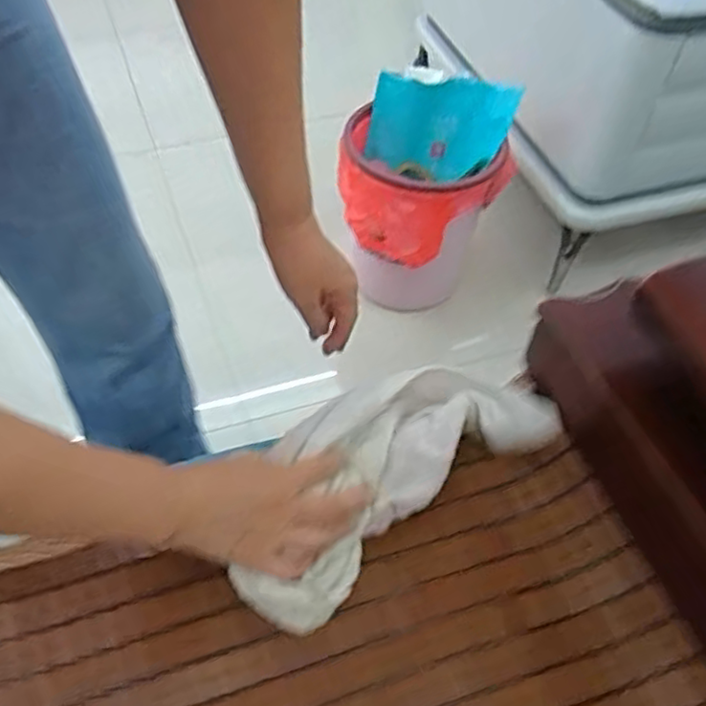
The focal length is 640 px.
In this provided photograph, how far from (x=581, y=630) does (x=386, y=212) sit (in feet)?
2.70

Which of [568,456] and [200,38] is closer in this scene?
[200,38]

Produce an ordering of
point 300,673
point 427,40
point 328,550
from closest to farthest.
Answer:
point 300,673, point 328,550, point 427,40

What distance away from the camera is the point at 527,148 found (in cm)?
135.6

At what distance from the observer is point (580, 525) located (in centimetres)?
51.8

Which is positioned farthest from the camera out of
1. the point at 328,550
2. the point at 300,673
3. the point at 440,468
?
the point at 440,468

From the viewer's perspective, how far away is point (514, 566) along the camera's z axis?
500 mm

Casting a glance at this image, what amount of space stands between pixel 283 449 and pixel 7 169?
1.025 ft

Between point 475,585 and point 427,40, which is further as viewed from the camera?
point 427,40

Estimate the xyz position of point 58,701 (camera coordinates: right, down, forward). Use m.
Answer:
(-0.209, 0.249, 0.408)

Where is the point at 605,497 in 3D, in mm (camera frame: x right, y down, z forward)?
(206, 123, 524)

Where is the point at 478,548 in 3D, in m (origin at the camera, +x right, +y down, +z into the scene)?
(0.103, 0.163, 0.509)

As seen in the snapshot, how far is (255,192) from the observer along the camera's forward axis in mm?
522

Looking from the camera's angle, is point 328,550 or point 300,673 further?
point 328,550

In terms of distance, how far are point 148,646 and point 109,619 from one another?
0.123 ft

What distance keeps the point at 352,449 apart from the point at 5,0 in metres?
0.41

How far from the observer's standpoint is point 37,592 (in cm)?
46.7

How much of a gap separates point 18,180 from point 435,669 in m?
0.50

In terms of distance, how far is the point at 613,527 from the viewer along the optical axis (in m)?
0.51

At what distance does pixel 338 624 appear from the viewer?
1.507 feet

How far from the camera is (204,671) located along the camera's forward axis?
1.403 ft

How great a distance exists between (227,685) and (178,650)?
45 millimetres

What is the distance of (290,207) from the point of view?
51.1cm
